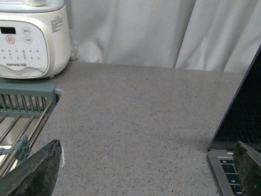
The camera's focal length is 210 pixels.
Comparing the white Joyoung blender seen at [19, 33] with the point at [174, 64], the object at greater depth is the point at [174, 64].
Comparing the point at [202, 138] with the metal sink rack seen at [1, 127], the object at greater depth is the metal sink rack seen at [1, 127].
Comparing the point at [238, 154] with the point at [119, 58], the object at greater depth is the point at [119, 58].
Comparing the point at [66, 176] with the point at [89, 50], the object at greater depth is the point at [89, 50].
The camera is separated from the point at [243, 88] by 269 mm.
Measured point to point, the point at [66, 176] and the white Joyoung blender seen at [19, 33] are 340 mm apart.
